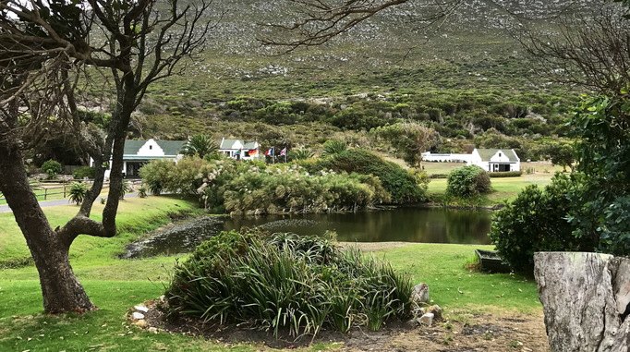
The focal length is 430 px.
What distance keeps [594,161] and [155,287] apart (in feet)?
25.7

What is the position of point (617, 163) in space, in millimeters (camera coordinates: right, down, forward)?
(3875, -154, 5531)

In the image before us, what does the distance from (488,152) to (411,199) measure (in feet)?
89.9

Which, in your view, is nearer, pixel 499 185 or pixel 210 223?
pixel 210 223

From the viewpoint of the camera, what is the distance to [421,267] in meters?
11.2

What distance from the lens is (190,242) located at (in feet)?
62.1

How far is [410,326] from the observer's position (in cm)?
583

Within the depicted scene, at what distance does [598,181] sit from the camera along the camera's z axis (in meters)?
6.09

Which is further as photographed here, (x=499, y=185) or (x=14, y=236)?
(x=499, y=185)

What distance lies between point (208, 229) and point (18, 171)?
1745 centimetres

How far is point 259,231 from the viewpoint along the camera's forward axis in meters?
6.94

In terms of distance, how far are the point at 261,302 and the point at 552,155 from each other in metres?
47.1

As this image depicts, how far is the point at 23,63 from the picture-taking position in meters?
4.38

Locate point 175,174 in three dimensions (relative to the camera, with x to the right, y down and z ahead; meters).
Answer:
(-10.76, -0.14, 33.19)

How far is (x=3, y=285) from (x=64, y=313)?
386 centimetres

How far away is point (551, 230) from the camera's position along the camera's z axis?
8883 millimetres

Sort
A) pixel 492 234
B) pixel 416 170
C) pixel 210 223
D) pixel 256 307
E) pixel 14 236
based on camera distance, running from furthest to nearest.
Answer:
pixel 416 170
pixel 210 223
pixel 14 236
pixel 492 234
pixel 256 307

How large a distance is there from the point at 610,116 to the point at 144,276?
10177 mm

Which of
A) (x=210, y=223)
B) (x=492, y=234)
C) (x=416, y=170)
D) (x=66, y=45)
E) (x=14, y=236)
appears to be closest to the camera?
(x=66, y=45)

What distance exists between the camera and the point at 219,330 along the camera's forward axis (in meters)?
5.58

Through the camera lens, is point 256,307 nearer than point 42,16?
No

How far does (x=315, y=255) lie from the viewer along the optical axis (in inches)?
266

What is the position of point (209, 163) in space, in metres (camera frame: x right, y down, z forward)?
(-8.58, -1.05, 35.03)
